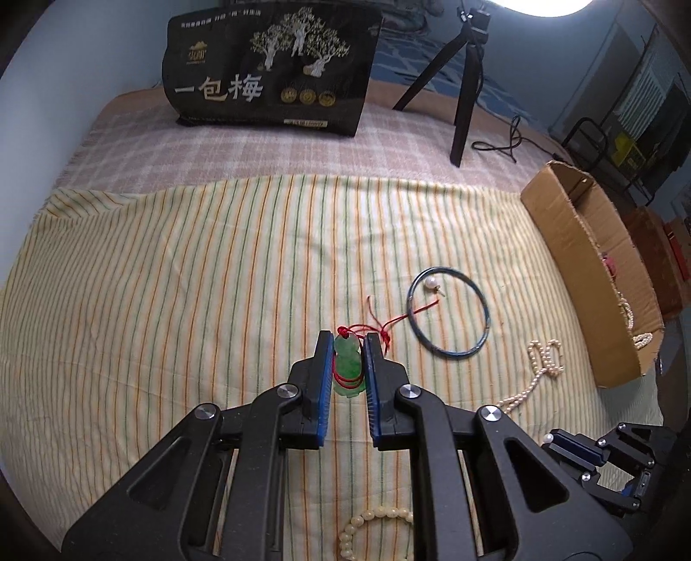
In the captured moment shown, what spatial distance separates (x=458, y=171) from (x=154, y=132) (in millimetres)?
375

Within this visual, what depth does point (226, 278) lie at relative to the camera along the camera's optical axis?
167 millimetres

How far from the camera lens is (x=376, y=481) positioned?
0.123 m

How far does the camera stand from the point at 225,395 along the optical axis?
13.3 centimetres

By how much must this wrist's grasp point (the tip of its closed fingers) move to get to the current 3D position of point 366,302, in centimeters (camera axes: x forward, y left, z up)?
(4.6, -1.4, 1.4)

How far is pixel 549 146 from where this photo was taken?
0.419 m

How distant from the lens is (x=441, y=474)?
46 mm

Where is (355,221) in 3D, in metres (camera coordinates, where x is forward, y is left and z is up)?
(0.207, -0.007, 0.040)

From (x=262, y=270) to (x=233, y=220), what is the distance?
0.051 metres

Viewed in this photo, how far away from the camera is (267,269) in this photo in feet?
0.576

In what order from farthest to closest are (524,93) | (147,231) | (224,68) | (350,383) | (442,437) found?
(524,93) → (224,68) → (147,231) → (350,383) → (442,437)

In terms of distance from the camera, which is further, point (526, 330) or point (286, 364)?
point (526, 330)

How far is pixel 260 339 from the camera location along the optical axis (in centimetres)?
15.3

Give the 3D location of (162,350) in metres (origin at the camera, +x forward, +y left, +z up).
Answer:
(0.135, 0.117, -0.050)

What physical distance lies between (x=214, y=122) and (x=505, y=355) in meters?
0.374

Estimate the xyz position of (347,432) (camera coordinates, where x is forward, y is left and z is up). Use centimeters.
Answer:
(13.6, -0.1, -9.4)

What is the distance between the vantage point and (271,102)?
0.227m

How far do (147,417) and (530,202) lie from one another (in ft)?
1.346

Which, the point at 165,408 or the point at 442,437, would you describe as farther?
the point at 165,408

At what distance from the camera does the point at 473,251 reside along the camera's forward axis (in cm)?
21.4

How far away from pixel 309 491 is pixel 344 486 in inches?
0.83

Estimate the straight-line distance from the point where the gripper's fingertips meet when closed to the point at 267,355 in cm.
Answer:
5.3

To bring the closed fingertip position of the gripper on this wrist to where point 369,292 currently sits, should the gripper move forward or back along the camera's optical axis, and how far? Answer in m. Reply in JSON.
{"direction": "forward", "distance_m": 0.050}

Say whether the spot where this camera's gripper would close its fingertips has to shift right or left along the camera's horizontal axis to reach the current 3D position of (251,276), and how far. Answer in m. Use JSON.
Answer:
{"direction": "left", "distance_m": 0.064}

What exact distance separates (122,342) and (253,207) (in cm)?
14.4

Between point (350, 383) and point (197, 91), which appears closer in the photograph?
point (350, 383)

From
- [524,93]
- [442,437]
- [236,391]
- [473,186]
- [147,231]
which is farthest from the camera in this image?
[524,93]
